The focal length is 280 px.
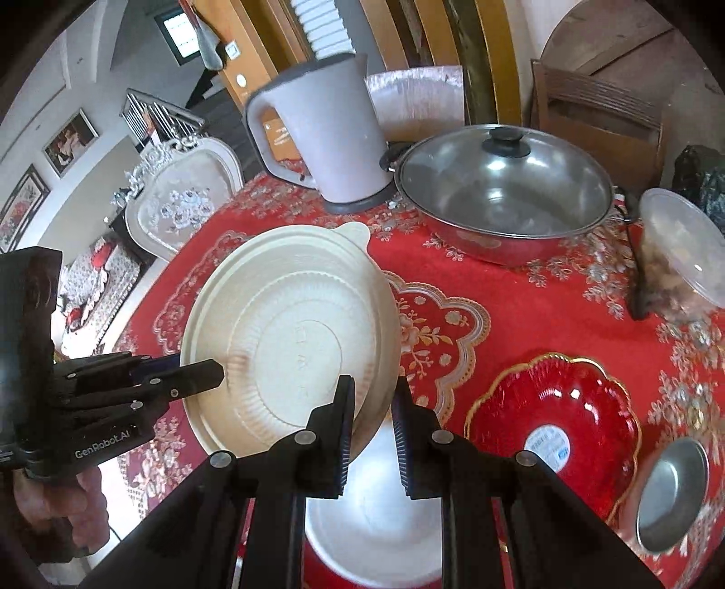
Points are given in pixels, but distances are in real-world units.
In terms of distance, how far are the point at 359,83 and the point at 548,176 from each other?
0.285 meters

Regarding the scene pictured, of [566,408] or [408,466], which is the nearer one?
[408,466]

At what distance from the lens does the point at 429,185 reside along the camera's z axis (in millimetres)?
332

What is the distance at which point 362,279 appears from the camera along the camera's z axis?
0.445 ft

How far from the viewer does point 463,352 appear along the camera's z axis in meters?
0.255

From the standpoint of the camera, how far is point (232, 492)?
0.059 meters

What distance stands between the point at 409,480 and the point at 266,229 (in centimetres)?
52.0

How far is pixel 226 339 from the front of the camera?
180mm

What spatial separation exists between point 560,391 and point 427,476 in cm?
18.9

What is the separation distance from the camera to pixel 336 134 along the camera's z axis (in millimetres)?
327

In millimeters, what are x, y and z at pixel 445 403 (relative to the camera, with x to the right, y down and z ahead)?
(68, 83, 235)

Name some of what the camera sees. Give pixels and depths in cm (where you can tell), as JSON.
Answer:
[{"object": "grey-white kettle", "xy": [326, 136], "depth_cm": 32.8}, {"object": "cream bowl", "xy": [290, 345], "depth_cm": 17.8}, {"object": "clear lidded container", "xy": [680, 254]}, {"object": "white bowl", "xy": [376, 512], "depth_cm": 19.3}, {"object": "ornate chair", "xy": [181, 204], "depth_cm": 79.2}, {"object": "red glass plate", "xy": [553, 426]}]

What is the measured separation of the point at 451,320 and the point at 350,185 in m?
0.263

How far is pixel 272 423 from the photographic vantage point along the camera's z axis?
163mm

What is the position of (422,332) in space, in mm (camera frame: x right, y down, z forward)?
(54, 22, 280)

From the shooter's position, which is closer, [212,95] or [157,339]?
[157,339]

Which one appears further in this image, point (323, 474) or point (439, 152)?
point (439, 152)

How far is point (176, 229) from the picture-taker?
0.824 m
